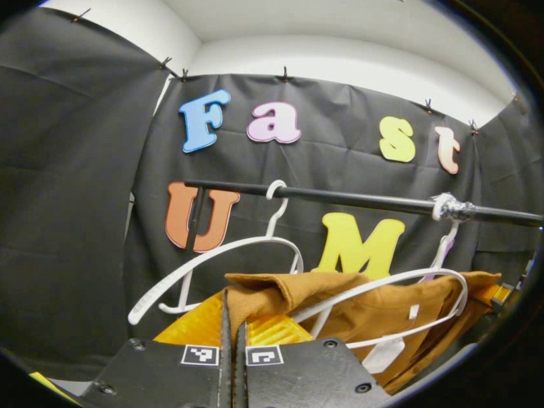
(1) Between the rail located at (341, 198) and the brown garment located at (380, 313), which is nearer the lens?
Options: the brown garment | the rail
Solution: the brown garment
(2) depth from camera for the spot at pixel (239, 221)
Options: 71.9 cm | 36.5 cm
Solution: 71.9 cm
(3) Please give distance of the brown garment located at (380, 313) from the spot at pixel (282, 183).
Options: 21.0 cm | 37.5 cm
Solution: 21.0 cm
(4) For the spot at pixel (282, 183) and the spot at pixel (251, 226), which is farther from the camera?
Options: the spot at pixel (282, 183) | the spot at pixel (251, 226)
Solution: the spot at pixel (251, 226)
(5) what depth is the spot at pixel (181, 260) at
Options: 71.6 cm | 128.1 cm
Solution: 71.6 cm
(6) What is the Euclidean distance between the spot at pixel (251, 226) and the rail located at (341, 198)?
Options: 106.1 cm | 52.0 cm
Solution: 52.0 cm
